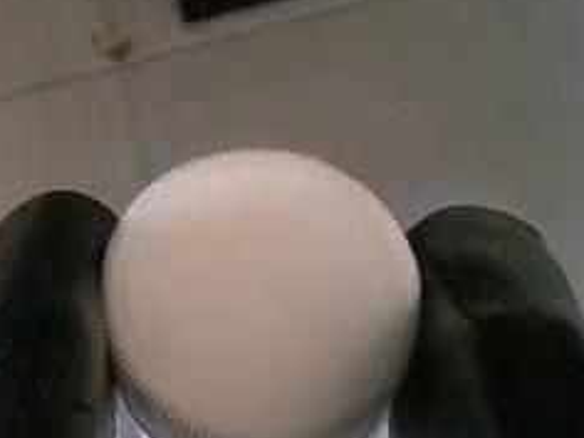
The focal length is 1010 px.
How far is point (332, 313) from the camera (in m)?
0.085
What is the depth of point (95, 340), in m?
0.080
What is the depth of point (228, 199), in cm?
9.1
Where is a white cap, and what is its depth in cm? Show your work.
Pixel: (261, 275)
Edges: (107, 316), (416, 316)
Size in pixels = 416 - 107 = 309 px
Physical size ≈ 2.6 cm
Depth = focal length * physical size / size in pixels = 1010 * 2.6 / 309 = 8.5 cm
